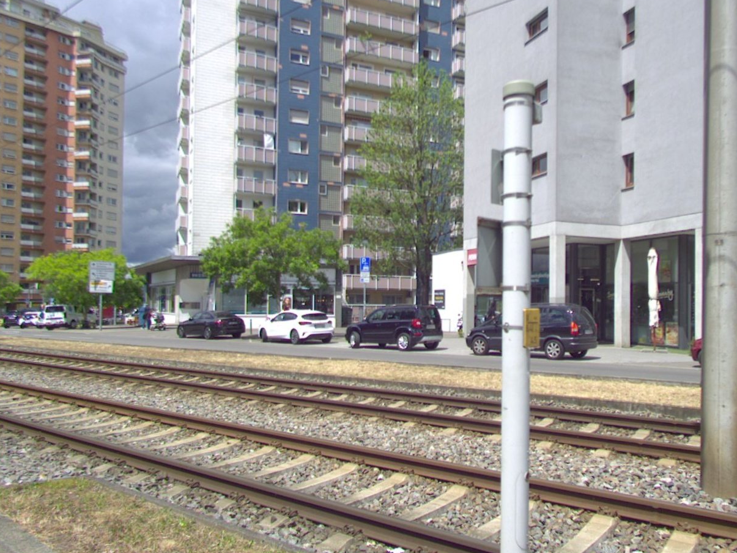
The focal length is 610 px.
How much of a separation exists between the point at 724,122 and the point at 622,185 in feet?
65.3

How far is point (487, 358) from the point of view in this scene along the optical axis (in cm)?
1968

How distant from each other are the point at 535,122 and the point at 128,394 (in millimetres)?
11386

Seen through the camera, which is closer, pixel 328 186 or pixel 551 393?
pixel 551 393

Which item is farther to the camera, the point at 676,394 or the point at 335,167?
the point at 335,167

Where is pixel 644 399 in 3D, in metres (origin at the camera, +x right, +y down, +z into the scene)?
(4.40, 1.90, 9.47)

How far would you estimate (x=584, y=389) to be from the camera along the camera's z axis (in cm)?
1071

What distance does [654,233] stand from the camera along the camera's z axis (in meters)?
21.9

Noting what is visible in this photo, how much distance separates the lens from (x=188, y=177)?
58967 millimetres

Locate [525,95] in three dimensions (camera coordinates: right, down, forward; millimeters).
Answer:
(590, -658, 2269)

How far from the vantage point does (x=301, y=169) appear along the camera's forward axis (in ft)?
189

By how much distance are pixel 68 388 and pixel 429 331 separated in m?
12.4

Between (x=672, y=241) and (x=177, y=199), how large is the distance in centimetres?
4929

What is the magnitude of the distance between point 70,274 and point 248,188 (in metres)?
16.2

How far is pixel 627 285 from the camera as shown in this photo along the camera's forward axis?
77.1 ft

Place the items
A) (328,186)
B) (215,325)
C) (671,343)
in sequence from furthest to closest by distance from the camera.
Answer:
(328,186) → (215,325) → (671,343)

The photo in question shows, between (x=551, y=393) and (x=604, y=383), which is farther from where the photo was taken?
(x=604, y=383)

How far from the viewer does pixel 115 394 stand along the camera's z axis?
1192 centimetres

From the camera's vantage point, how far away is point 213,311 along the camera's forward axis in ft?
145

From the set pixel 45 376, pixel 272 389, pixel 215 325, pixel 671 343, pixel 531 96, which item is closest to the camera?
pixel 531 96

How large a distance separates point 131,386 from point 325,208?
4609 centimetres

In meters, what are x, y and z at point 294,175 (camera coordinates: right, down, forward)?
(-6.82, -9.08, 57.50)

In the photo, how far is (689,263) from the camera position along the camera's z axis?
22.7m
